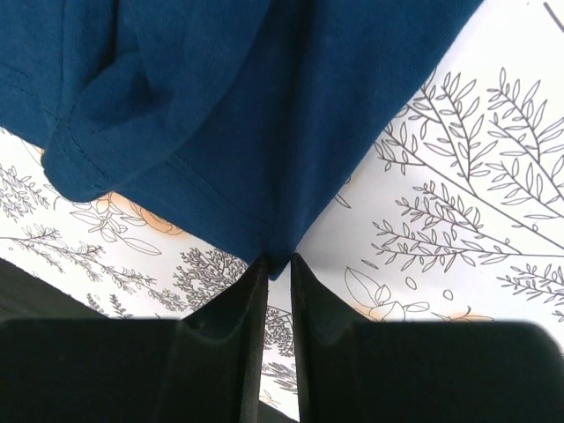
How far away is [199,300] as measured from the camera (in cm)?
18.8

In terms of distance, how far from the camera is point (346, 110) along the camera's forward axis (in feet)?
0.323

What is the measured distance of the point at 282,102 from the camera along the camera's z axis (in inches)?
4.20

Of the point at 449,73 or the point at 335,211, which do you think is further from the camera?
the point at 335,211

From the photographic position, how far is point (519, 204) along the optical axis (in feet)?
0.364

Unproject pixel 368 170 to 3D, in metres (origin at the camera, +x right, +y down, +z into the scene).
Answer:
(0.029, -0.015, 0.118)

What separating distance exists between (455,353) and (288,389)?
0.211 meters

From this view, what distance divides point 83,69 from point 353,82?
80 mm

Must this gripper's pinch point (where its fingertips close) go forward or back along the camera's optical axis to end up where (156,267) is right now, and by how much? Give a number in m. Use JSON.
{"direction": "forward", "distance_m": 0.031}

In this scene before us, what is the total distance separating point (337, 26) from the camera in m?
0.085

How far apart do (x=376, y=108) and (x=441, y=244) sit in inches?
2.38

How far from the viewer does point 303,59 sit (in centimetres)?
9.6

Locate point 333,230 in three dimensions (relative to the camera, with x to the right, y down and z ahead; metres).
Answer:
(0.020, 0.006, 0.137)

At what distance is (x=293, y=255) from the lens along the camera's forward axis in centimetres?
14.1

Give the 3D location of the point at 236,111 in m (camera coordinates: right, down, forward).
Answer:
(-0.014, -0.033, 0.108)

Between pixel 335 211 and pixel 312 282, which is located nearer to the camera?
pixel 312 282

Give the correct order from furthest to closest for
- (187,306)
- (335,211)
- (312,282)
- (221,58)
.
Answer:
(187,306), (335,211), (312,282), (221,58)

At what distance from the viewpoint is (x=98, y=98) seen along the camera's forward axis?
97 mm

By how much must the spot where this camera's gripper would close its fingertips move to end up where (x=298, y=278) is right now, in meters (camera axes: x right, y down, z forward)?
(0.007, 0.001, -0.037)

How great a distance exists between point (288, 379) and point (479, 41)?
0.645ft

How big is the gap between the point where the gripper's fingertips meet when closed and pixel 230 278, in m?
0.034

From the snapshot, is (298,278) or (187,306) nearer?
(298,278)

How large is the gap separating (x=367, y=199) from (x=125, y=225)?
115 mm

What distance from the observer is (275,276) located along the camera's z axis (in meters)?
0.148

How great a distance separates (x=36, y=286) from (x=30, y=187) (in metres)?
0.092

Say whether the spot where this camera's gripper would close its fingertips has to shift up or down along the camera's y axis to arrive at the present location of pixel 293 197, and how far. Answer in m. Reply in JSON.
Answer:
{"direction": "up", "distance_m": 0.025}

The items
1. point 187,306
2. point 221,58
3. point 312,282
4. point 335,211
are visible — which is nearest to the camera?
point 221,58
